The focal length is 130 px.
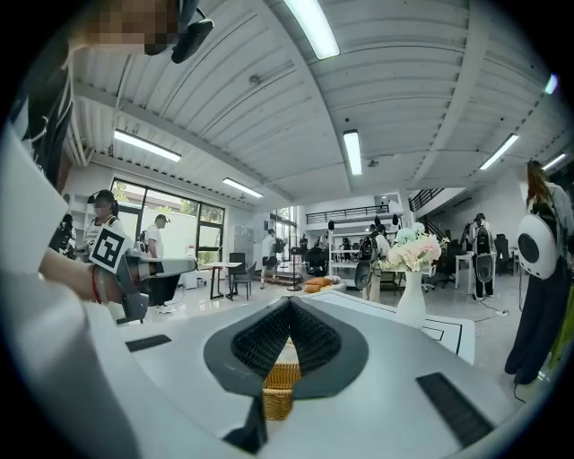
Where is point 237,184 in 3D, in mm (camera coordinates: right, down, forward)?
(-1217, -1096, 2933)

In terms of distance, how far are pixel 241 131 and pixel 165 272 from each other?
244.8 cm

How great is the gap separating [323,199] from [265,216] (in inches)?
100.76

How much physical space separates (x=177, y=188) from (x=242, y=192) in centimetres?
199.8

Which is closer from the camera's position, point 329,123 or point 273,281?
point 329,123

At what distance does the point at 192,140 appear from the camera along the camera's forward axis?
1.725 meters

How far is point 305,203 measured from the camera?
14.867 ft

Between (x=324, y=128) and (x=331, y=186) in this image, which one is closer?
(x=324, y=128)

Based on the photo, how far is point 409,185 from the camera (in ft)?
9.619

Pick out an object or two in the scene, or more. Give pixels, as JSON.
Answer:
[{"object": "wicker box", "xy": [280, 387]}]

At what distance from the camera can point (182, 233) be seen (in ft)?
11.078

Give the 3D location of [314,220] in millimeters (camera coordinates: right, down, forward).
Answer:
(1006, -424, 5446)

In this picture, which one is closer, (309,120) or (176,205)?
(309,120)

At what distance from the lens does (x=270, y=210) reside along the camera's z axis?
16.378 feet

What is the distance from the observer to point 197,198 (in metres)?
3.745

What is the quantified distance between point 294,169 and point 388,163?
2224 millimetres

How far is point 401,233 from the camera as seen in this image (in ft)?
1.296

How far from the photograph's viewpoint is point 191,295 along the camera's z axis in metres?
2.586
